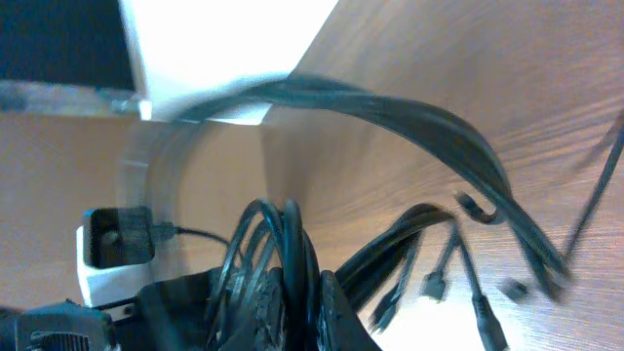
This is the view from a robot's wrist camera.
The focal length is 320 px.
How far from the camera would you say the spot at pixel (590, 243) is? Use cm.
About 25.9 centimetres
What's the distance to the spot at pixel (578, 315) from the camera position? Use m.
About 0.269 metres
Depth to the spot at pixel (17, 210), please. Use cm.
About 82.5 centimetres
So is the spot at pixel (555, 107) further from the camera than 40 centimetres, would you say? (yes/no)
No
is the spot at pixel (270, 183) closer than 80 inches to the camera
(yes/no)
Yes
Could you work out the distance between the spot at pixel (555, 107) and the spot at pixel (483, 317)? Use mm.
About 225 millimetres
